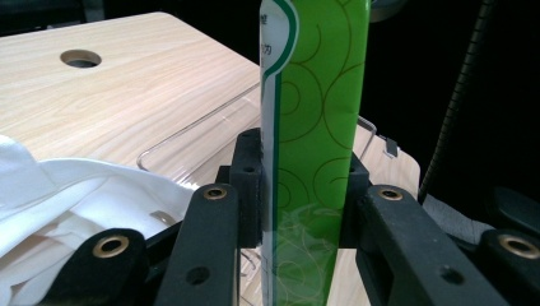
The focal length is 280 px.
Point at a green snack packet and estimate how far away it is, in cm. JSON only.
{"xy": [313, 29], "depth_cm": 6.1}
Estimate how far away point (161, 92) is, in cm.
39.7
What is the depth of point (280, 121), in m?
0.070
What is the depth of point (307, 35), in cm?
6.2
